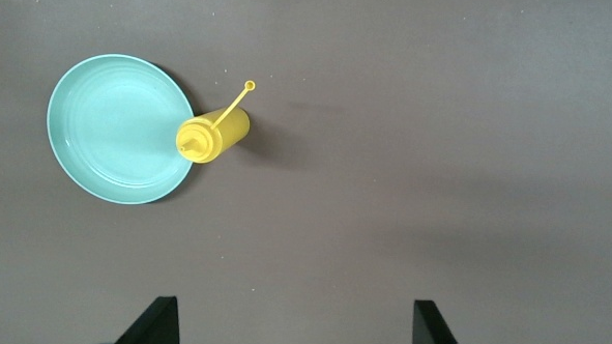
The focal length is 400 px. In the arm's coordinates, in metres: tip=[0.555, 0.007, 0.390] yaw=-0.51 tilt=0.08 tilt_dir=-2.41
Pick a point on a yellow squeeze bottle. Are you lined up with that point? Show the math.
Yellow squeeze bottle: pixel (206, 135)
Spot straight below the gripper: (322, 151)
Offset right in the image ≈ -0.110 m
Offset up in the image ≈ 0.041 m
Image right, in the arm's axes = (cos(yaw), sin(yaw)) = (cos(-0.51), sin(-0.51)) = (0.873, -0.488)
Image up, in the arm's axes = (-sin(yaw), cos(yaw)) = (0.488, 0.873)
Move = offset right × image right + offset up × image up = -0.110 × (0.873, -0.488) + 0.041 × (0.488, 0.873) = (-0.076, 0.089) m
Goal = tip + move = (0.555, 0.007) + (-0.076, 0.089) = (0.479, 0.096) m
Length of the move = √((-0.076)² + 0.089²) = 0.117 m
Lined up (within 0.02 m)? 0.117 ≥ 0.02, so no
